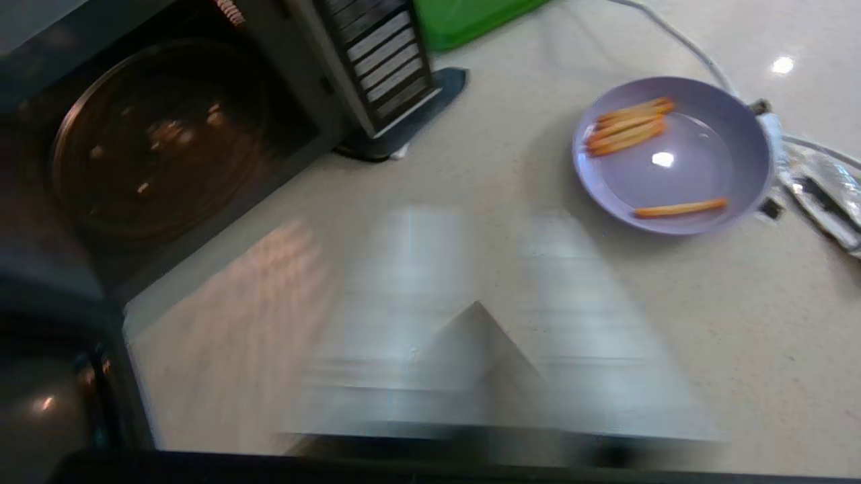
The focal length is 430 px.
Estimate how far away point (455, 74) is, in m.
0.557
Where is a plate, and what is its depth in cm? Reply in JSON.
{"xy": [703, 162], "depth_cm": 48.1}
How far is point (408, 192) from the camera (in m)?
0.525
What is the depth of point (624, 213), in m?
0.466
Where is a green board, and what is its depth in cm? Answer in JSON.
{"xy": [459, 21], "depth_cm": 58.3}
